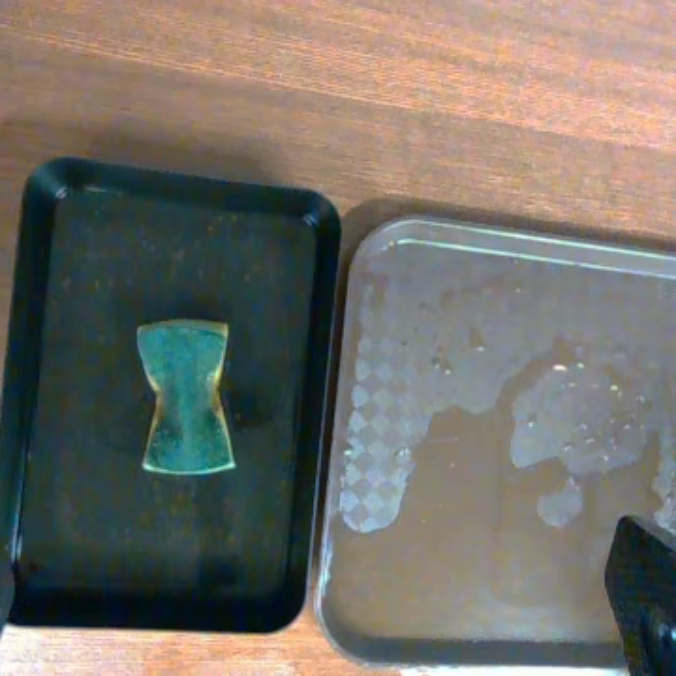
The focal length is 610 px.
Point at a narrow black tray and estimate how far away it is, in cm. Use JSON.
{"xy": [147, 551], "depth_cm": 39.3}
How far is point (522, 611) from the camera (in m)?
0.43
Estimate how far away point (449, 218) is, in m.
0.43
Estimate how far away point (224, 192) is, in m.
0.39
